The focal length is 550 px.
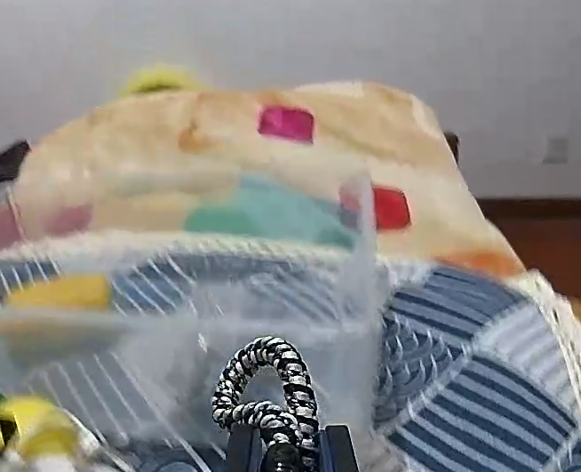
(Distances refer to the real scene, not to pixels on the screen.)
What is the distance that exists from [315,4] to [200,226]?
1.27 metres

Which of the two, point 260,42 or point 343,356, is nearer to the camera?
point 343,356

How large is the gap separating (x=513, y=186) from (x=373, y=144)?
3.815 ft

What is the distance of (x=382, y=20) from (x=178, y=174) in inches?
42.95

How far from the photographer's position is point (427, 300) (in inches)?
12.66

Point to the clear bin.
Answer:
(155, 300)

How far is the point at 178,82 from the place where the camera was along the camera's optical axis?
158.4cm

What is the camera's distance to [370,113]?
87.6 centimetres

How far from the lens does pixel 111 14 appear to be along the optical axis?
148.4 cm

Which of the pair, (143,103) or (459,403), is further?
(143,103)

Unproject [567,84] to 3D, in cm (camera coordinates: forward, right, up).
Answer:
(161.9, 91.0, 52.8)

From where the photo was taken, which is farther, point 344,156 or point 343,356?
point 344,156

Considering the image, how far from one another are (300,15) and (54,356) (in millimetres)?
1487

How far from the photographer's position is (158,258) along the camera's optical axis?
0.39m

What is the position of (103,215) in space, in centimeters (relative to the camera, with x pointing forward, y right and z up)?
(45.7, -16.1, 2.0)

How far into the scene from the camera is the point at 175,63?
1.57m

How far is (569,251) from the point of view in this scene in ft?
5.33

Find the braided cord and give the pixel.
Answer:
(275, 396)

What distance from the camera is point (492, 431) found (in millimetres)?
226
